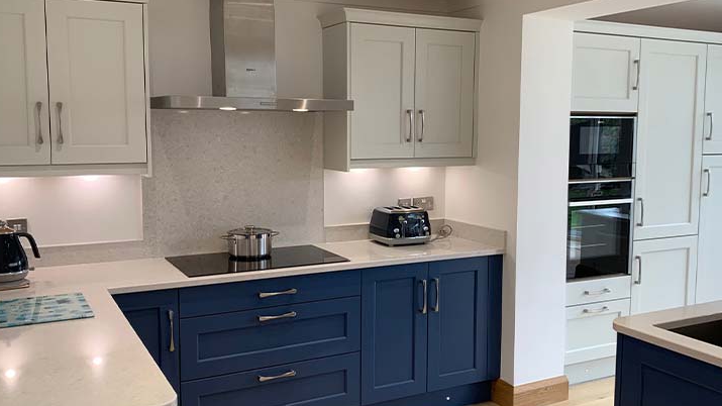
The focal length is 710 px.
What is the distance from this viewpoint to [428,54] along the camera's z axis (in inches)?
153

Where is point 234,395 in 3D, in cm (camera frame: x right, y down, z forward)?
(-58, 89, 329)

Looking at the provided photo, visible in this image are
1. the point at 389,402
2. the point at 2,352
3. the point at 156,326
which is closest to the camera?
the point at 2,352

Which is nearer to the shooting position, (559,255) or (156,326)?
(156,326)

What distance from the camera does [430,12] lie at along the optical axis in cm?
423

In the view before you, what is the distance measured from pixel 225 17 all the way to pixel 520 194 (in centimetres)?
177

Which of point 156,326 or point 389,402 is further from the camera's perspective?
point 389,402

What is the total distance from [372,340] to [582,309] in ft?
4.53

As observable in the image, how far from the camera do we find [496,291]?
3.93 meters

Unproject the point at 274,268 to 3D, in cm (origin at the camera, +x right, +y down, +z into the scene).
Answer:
(-41, 31, 334)

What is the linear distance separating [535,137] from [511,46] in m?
0.51

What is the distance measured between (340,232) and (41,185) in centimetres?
158

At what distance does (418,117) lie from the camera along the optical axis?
12.8 ft

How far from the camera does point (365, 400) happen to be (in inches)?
142

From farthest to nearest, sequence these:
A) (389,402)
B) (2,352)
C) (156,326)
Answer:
(389,402) > (156,326) > (2,352)

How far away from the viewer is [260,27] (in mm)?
3508

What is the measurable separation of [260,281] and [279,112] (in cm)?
102

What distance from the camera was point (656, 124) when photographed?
4.25 m

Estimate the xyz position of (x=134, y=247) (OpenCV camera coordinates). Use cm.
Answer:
(-113, 22, 359)

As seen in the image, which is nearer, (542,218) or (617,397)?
(617,397)

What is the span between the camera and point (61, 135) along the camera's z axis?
3103 mm

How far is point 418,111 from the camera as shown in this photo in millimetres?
3901

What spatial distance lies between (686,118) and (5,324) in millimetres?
3862
